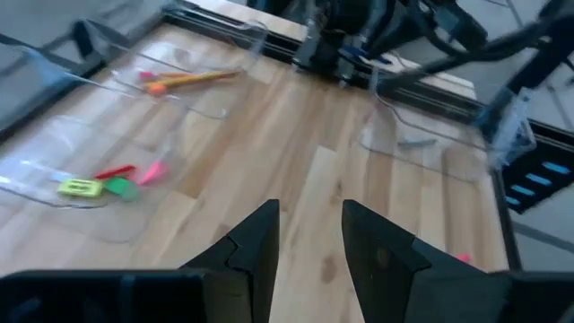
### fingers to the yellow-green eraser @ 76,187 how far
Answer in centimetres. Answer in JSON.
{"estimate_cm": 38.6}

